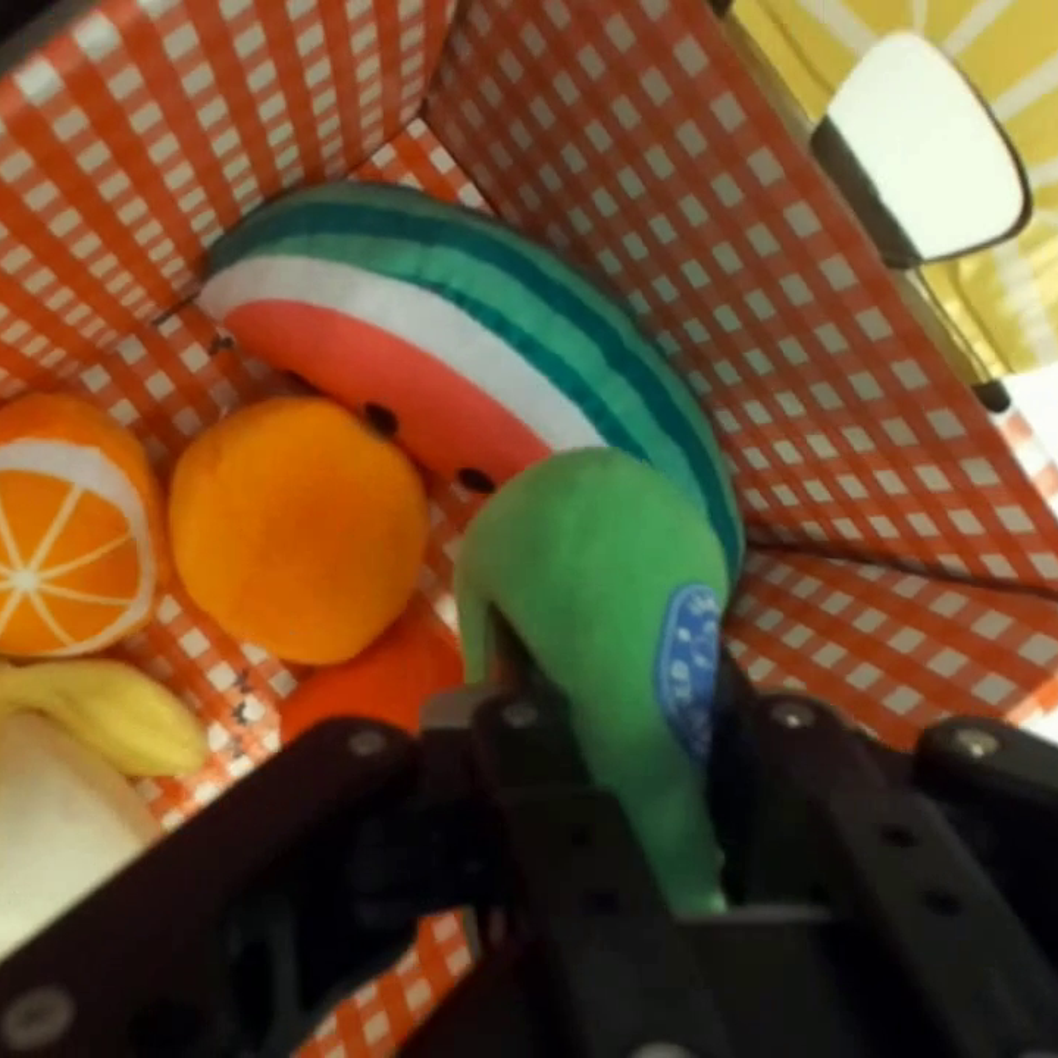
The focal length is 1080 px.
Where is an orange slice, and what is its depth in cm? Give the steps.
Location: (24, 553)
Opposite edges: (16, 403), (35, 657)
Size in pixels = sqrt((35 - 16)^2 + (657 - 403)^2) = 255 px
Real size ≈ 5.1 cm
Distance = focal length * real size / size in pixels = 1080 * 5.1 / 255 = 21.6 cm
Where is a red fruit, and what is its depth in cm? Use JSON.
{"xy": [385, 684], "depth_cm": 22.4}
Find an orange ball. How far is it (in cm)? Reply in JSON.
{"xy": [297, 531], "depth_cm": 21.1}
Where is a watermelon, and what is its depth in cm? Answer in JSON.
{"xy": [457, 322], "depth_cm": 19.7}
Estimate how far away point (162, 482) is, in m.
0.245
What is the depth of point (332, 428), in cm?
21.1
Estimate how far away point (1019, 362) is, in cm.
17.9
